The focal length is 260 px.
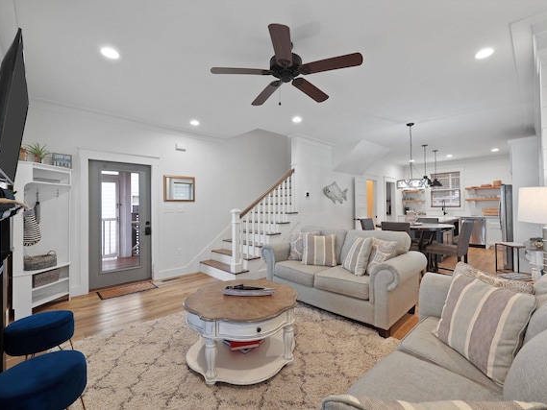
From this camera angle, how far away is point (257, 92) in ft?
11.1

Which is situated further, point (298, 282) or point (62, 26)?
point (298, 282)

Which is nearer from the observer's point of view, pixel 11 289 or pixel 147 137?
pixel 11 289

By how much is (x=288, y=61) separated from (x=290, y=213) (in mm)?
3320

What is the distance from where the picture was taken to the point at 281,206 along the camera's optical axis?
17.4 ft

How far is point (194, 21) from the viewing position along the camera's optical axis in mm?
2083

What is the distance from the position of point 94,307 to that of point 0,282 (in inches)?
77.0

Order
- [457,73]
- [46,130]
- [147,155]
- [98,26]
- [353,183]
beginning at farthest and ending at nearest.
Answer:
[353,183], [147,155], [46,130], [457,73], [98,26]

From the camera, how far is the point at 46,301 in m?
3.29

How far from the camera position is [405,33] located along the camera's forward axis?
7.16ft

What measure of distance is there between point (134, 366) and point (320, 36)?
3153 mm

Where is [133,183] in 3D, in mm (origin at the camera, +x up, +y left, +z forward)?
(356, 2337, 4360)

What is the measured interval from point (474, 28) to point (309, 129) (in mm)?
3002

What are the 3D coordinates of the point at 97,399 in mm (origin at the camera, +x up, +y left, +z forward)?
(-1279, 1149, 1718)

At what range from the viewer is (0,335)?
5.06 ft

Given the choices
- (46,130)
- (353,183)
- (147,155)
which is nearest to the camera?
(46,130)

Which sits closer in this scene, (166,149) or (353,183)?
(166,149)

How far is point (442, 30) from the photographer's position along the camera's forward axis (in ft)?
6.98

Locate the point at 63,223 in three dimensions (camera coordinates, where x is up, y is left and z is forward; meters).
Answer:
(-0.25, 2.89, 3.64)

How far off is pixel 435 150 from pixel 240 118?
5383 millimetres

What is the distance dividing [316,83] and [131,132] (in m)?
3.10

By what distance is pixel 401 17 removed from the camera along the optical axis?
200cm

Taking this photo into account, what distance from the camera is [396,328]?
258 centimetres
